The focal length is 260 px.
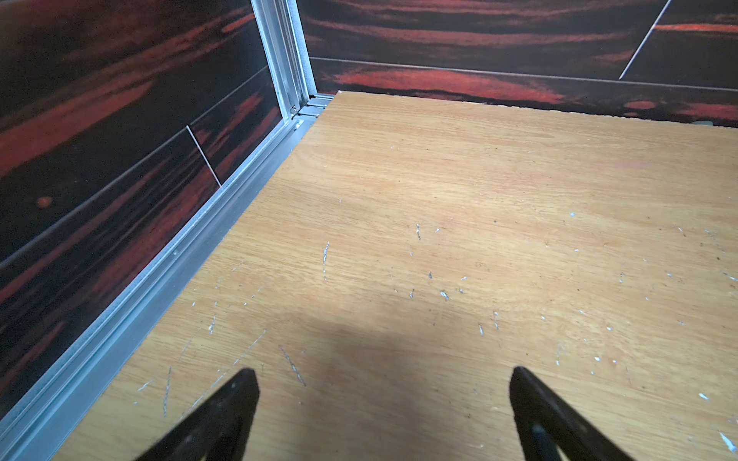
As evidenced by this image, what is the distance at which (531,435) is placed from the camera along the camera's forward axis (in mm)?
82

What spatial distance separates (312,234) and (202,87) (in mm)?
221

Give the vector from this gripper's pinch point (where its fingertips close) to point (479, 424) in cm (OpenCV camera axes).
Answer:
(5.9, 5.3, 5.4)

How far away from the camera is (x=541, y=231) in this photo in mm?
235

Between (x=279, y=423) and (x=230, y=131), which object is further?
(x=230, y=131)

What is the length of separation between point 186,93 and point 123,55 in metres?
0.06

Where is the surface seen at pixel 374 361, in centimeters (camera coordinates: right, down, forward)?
(-0.2, 7.9, 17.1)

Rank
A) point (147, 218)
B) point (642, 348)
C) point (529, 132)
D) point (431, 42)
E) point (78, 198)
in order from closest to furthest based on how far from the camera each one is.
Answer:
point (642, 348), point (78, 198), point (147, 218), point (529, 132), point (431, 42)

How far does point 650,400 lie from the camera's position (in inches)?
6.04

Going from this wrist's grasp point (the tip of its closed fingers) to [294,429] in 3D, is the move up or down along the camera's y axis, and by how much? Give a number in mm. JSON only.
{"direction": "down", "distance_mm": 56}

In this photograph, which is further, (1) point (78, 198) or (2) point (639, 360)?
(1) point (78, 198)

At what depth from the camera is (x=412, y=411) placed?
6.05 inches

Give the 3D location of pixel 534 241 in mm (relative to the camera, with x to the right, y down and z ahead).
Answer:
(138, 7, 228)

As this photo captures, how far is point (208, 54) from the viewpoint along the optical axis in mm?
299

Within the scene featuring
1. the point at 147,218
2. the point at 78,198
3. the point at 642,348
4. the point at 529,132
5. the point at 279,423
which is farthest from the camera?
the point at 529,132

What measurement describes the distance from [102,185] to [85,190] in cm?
1.3

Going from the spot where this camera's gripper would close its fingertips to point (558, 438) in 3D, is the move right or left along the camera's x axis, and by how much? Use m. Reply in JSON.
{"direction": "right", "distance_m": 0.048}

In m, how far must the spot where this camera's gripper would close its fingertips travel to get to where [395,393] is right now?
0.08

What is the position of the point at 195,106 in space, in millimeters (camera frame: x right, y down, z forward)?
(-208, -135, 295)

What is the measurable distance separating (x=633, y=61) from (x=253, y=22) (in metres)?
0.48

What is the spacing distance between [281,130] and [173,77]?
0.16 m

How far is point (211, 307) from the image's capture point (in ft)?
0.65

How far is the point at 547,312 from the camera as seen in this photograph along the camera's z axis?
18.8 cm

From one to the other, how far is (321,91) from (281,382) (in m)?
0.43

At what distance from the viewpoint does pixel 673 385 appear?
158 mm

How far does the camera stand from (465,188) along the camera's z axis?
0.27 metres

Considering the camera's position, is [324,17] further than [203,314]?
Yes
